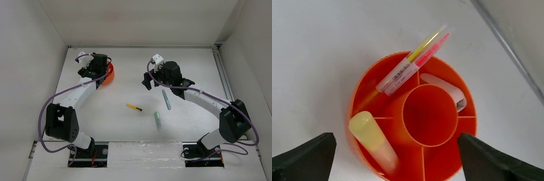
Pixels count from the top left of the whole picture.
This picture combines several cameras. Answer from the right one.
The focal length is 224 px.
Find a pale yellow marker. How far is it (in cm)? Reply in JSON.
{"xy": [371, 138], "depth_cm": 20.7}
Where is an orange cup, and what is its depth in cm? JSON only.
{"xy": [441, 164], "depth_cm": 27.5}
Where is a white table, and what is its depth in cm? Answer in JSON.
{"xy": [289, 42], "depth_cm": 28.8}
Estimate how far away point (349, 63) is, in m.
0.31
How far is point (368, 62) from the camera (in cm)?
32.4
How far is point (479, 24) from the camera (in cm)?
41.3
